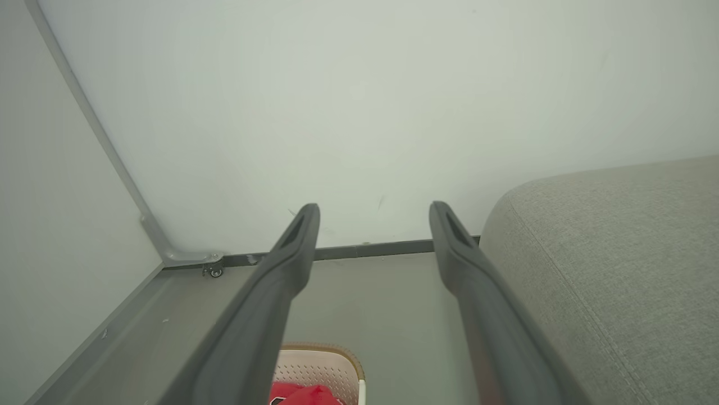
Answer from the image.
the point at (664, 317) or the point at (433, 355) farther away = The point at (433, 355)
the point at (610, 224) or the point at (281, 32) farther away = The point at (281, 32)
depth of the point at (666, 113) = 58.9 centimetres
